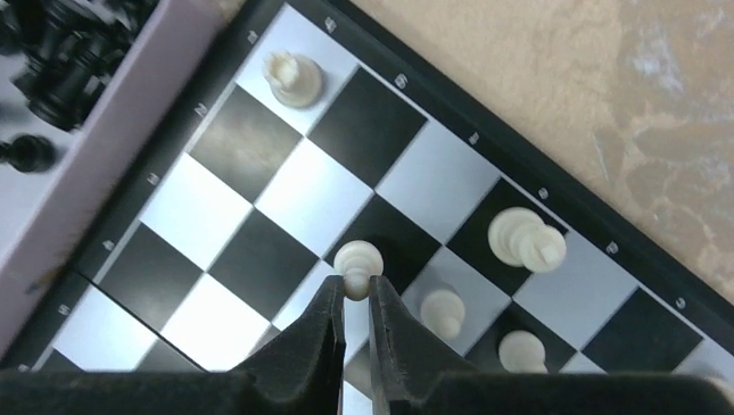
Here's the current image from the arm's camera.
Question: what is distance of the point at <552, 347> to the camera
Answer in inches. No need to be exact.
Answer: 7 in.

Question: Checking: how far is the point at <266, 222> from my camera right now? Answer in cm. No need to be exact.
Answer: 18 cm.

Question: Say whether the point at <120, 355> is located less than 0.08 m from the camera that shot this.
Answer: No.

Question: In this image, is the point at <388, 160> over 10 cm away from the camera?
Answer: Yes.

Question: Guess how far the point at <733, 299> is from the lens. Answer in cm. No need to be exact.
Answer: 19 cm.

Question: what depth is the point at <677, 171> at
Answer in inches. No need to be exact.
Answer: 7 in.

